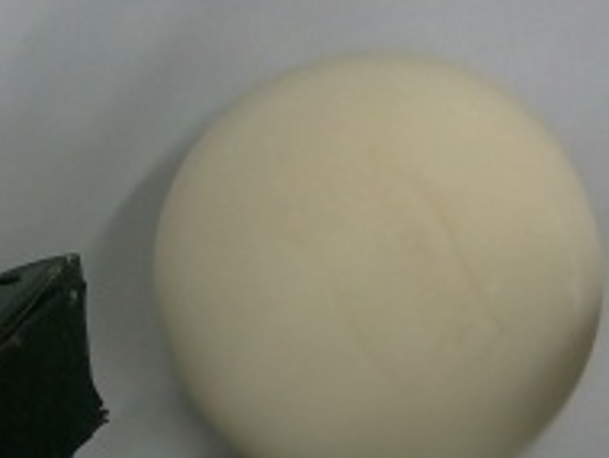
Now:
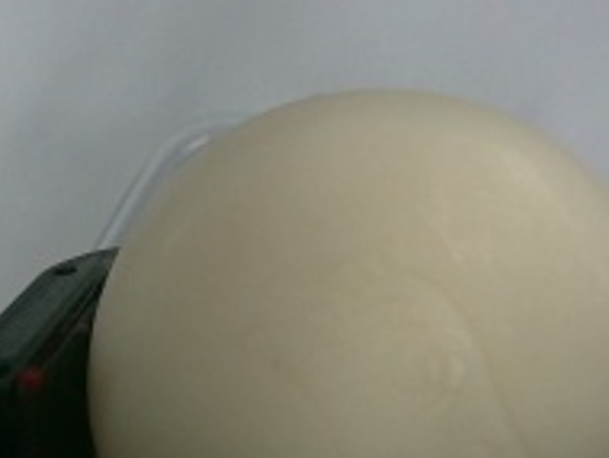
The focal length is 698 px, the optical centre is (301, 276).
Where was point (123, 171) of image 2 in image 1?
out of view
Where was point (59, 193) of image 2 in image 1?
out of view
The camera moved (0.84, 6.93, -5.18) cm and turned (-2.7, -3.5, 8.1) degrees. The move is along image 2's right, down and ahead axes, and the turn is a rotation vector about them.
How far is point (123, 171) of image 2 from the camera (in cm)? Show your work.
In image 1: out of view, so can't triangulate
Depth ≈ 18.6 cm
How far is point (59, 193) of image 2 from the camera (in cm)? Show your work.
In image 1: out of view, so can't triangulate
Depth ≈ 18.8 cm
